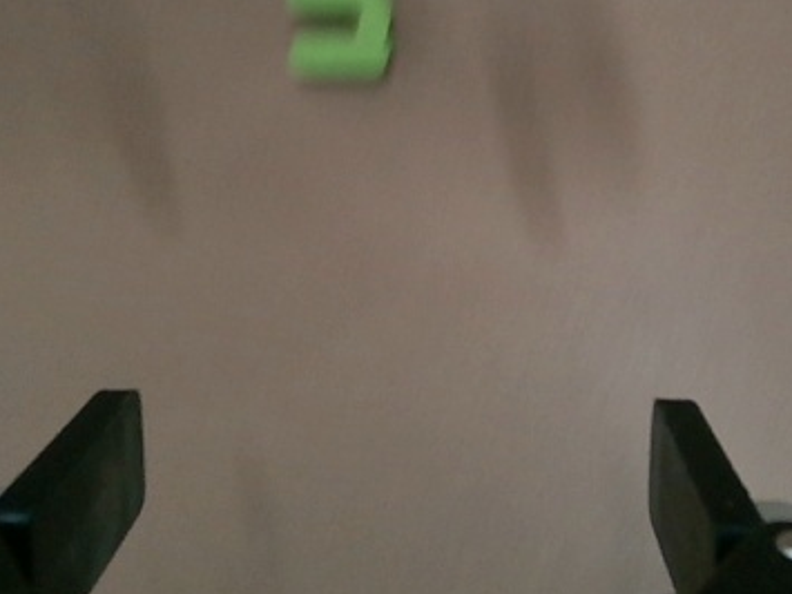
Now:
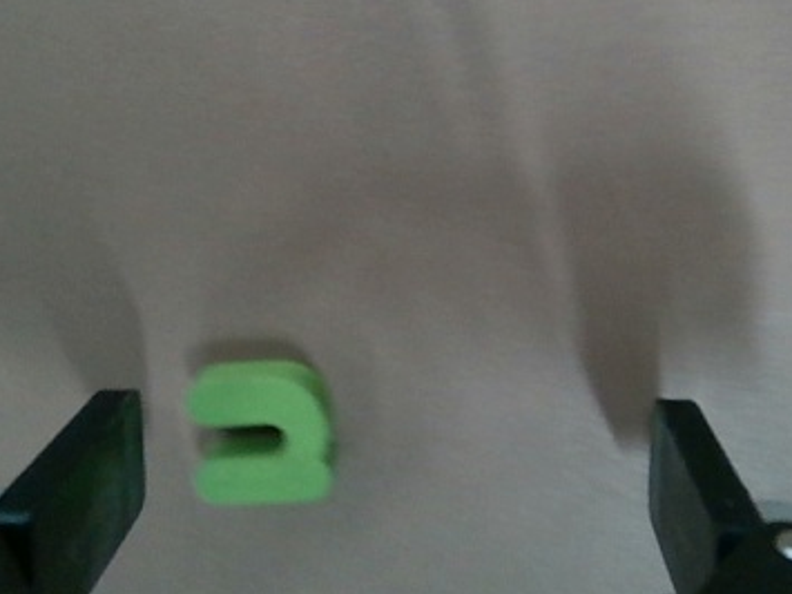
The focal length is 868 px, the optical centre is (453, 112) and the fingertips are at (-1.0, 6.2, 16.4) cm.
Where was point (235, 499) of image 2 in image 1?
[317, 70]
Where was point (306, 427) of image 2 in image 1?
[374, 16]
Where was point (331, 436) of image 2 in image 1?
[391, 22]
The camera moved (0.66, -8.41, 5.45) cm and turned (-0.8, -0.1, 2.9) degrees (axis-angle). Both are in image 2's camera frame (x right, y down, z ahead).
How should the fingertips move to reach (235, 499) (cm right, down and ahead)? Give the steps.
In image 1: (317, 70)
Lens distortion: small
With the camera's turn undone = (317, 70) rotated by (0.8, 0.1, -2.9) degrees = (316, 65)
Shift in y = 65 - 499 = -434 px
Pixels from centre = 65 - 112 = -47 px
Depth = (focal length · move down - pixels from centre · move ahead) / shift = (868 · (-8.41) - (-47) · 5.45) / (-434) = (-7299.88 - (-256.15)) / (-434) = -7043.73 / (-434) = 16.2 cm
Right of the camera = (x - centre x) · depth / focal length = (235 - 453) · 16.2 / 868 = -4.1 cm
Down from the camera = (y - centre y) · depth / focal length = (499 - 112) · 16.2 / 868 = 7.2 cm
From the fingertips = (right, down, depth) - fingertips = (-4.1, 7.2, 16.2) - (-1.0, 6.2, 16.4) = (-3.1, 1.0, -0.2) cm
Is that point where the fingertips would close? maybe
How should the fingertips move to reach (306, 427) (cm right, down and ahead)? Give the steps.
In image 1: (374, 16)
Lens distortion: small
With the camera's turn undone = (374, 16) rotated by (0.8, 0.1, -2.9) degrees = (370, 8)
Shift in y = 8 - 427 = -419 px
Pixels from centre = 8 - 112 = -104 px
Depth = (focal length · move down - pixels from centre · move ahead) / shift = (868 · (-8.41) - (-104) · 5.45) / (-419) = (-7299.88 - (-566.8)) / (-419) = -6733.08 / (-419) = 16.1 cm
Right of the camera = (x - centre x) · depth / focal length = (306 - 453) · 16.1 / 868 = -2.7 cm
Down from the camera = (y - centre y) · depth / focal length = (427 - 112) · 16.1 / 868 = 5.8 cm
From the fingertips = (right, down, depth) - fingertips = (-2.7, 5.8, 16.1) - (-1.0, 6.2, 16.4) = (-1.7, -0.4, -0.3) cm
Is that point where the fingertips would close? yes
